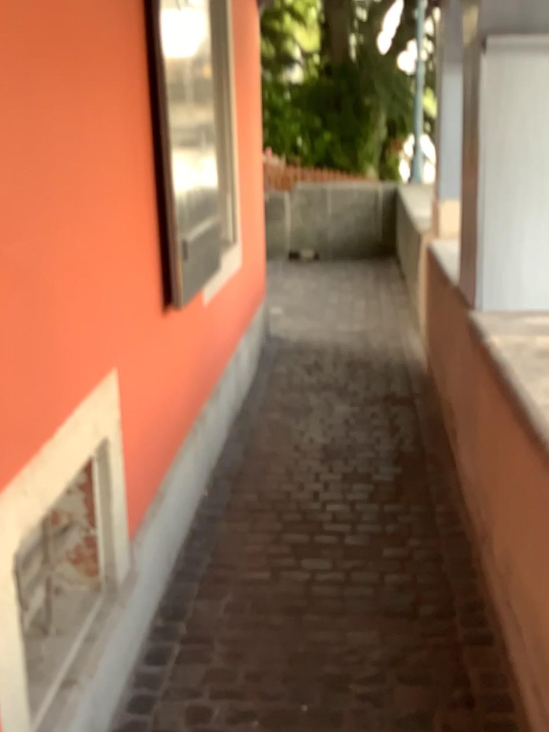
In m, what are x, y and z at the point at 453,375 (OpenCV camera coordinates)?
(0.70, 0.04, 3.69)

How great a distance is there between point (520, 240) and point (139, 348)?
142 centimetres

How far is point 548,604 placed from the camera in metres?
1.96

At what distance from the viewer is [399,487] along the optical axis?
143 inches

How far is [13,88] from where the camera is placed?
1744 mm

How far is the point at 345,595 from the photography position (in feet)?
9.37

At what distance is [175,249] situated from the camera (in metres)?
3.14

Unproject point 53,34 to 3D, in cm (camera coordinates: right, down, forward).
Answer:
(-46, -69, 199)

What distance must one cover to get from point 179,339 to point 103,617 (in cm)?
118

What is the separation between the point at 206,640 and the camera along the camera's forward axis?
8.69 ft

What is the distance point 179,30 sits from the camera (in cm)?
319

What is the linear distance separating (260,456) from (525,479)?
190 centimetres

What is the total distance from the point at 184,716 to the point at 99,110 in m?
1.49

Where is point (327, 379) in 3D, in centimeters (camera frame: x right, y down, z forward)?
(28, 7, 499)

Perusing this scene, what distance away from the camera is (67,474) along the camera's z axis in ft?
6.99

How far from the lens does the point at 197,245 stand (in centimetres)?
343
